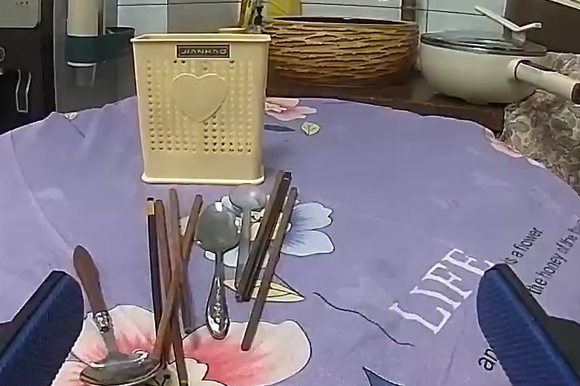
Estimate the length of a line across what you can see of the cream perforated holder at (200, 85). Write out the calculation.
Actual span ≈ 13.1 cm
Edge pixels: (138, 108), (263, 108)
Apparent span = 263 - 138 = 125 px
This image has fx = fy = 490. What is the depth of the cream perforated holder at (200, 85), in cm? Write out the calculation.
Depth = focal length · actual span / apparent span = 490 · 13.1 / 125 = 51.4 cm
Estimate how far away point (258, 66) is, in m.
0.492
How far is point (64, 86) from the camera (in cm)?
107.6
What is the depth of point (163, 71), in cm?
48.8
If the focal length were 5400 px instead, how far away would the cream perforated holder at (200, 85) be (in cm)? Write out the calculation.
Depth = focal length · actual span / apparent span = 5400 · 13.1 / 125 = 565.9 cm
